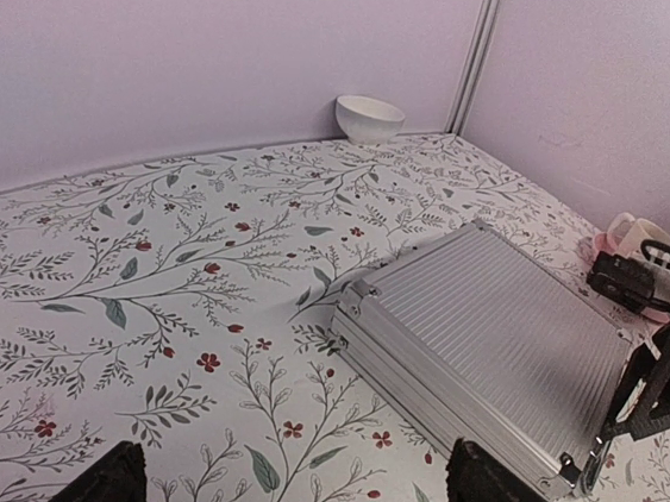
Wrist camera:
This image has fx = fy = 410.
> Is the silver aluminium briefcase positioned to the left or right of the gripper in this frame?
The answer is right.
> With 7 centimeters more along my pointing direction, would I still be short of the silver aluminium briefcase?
yes
